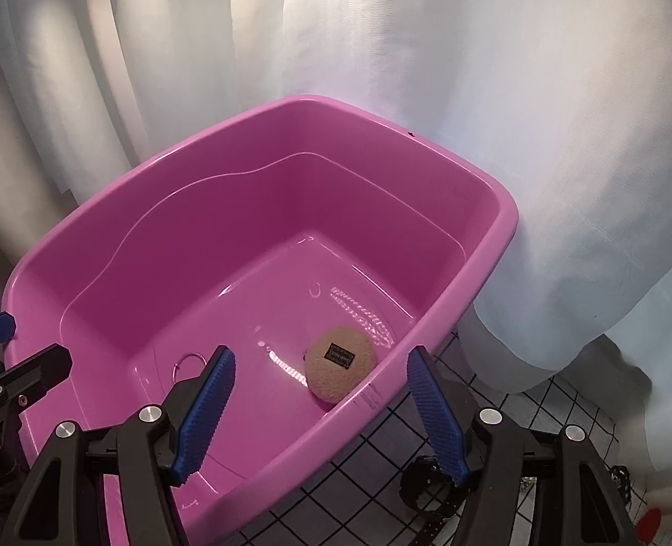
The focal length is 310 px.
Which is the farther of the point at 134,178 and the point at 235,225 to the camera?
the point at 235,225

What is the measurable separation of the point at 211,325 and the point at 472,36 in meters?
0.392

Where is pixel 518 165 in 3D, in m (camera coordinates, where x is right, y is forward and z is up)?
(0.152, 0.216, 0.089)

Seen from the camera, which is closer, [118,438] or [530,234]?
[118,438]

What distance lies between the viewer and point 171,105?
32.8 cm

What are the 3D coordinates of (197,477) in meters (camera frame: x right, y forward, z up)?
(-0.134, 0.235, -0.200)

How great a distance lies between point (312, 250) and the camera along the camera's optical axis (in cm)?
39.9

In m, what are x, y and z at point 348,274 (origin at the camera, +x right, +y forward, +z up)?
(0.015, 0.379, -0.002)

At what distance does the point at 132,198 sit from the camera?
0.726ft

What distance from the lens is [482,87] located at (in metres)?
0.213

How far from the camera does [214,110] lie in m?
0.395

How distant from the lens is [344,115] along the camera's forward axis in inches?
10.64

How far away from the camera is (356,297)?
362 millimetres

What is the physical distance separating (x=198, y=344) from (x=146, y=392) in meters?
0.086

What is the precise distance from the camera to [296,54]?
25.3cm

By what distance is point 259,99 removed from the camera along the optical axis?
1.087ft

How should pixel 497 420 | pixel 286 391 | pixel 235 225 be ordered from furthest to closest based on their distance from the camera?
1. pixel 235 225
2. pixel 286 391
3. pixel 497 420

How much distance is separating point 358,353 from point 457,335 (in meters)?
0.133

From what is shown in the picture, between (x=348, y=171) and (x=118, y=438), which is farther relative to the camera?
(x=348, y=171)

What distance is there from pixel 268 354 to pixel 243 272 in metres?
0.112

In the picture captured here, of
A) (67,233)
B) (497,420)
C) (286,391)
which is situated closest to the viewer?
(497,420)

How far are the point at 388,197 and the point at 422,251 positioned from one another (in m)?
0.061

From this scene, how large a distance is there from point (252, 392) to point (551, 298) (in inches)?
11.25
